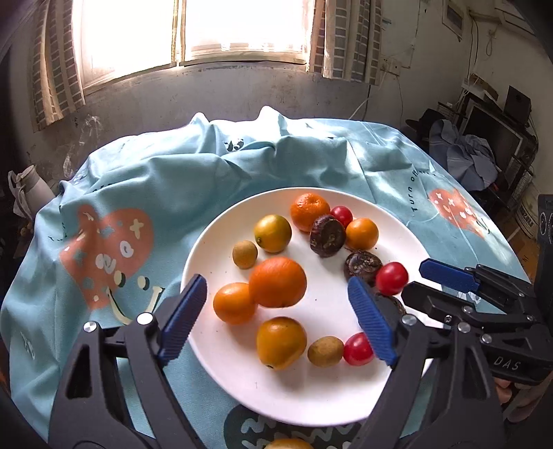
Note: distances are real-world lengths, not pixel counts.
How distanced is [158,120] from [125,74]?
28.3 cm

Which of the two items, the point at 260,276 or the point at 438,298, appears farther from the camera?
the point at 260,276

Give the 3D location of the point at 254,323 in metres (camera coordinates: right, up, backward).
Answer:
(-0.019, -0.091, -0.170)

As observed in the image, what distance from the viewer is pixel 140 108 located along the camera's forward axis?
27.56 inches

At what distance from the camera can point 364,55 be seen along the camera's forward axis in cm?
63.2

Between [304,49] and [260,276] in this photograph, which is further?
[304,49]

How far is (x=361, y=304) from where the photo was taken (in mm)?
96

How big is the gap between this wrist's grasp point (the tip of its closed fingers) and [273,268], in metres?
0.02

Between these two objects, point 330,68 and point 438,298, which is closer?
point 438,298

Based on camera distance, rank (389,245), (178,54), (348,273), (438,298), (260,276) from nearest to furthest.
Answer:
(438,298) < (260,276) < (348,273) < (389,245) < (178,54)

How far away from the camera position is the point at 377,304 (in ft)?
0.27

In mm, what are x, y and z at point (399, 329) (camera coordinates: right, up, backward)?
(50, -45, -67)

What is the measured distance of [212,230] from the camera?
8.26 inches

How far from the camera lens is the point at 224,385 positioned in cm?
10.6

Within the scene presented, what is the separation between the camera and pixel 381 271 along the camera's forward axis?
0.17m

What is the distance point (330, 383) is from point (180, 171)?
10.98 inches

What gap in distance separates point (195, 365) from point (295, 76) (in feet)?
3.36

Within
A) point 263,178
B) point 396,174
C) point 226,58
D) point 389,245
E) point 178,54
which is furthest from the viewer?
point 226,58

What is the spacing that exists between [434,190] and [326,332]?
348mm

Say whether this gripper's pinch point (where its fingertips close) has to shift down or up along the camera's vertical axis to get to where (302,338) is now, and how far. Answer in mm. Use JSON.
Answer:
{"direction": "down", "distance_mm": 51}

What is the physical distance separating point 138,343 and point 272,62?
988 mm

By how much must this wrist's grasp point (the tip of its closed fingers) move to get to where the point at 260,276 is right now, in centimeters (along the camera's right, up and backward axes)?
(-1.2, -0.6, -1.7)

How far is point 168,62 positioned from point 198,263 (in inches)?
33.42

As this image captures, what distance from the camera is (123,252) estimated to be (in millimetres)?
177

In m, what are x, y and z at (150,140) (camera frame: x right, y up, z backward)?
(-0.292, 0.185, -0.406)

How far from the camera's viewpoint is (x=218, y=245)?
0.690 feet

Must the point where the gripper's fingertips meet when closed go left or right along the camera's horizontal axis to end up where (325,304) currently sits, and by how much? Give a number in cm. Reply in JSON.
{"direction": "right", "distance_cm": 4.7}
